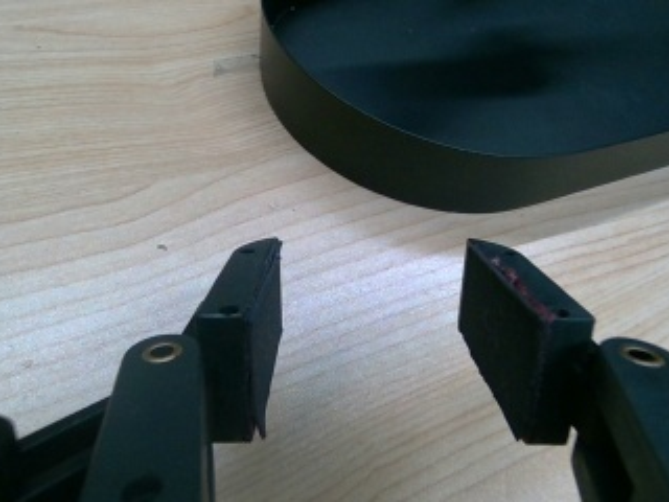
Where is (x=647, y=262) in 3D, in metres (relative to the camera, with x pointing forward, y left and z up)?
(0.166, -0.114, -0.004)

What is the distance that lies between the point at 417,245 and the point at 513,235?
3.8 cm

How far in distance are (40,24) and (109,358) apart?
0.151 metres

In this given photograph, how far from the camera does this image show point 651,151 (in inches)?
6.75

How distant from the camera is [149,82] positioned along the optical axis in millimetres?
175

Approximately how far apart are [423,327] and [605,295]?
6.8cm

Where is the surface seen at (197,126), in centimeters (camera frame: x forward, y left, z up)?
(16.7, 5.1, 4.6)

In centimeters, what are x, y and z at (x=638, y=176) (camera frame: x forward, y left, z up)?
(19.0, -12.7, 3.1)

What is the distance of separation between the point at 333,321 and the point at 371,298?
0.014 m

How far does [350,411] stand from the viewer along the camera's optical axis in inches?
4.78

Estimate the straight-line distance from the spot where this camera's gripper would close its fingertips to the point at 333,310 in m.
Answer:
0.027

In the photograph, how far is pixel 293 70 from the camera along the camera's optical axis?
5.93 inches

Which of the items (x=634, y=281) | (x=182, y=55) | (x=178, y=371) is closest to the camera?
(x=178, y=371)

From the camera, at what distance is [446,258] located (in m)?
0.153

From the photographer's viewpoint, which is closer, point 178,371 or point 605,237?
point 178,371

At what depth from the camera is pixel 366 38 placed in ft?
0.683

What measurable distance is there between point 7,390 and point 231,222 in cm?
7.4

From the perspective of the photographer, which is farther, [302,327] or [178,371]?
[302,327]

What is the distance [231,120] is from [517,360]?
0.445 feet

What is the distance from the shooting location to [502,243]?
160 millimetres

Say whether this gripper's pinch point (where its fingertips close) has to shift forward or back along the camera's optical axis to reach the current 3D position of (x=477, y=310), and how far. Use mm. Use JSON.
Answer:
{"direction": "back", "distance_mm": 20}

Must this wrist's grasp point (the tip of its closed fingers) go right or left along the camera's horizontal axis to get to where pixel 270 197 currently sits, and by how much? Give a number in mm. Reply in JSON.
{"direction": "left", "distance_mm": 30}

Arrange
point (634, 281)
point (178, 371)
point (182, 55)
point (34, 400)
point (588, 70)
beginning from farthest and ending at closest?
point (588, 70)
point (182, 55)
point (634, 281)
point (34, 400)
point (178, 371)

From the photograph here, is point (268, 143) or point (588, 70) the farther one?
point (588, 70)

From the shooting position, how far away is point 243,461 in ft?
0.364

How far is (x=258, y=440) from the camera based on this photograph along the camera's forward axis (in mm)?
114

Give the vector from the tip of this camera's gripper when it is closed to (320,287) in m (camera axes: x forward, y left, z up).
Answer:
(0.026, 0.012, -0.004)
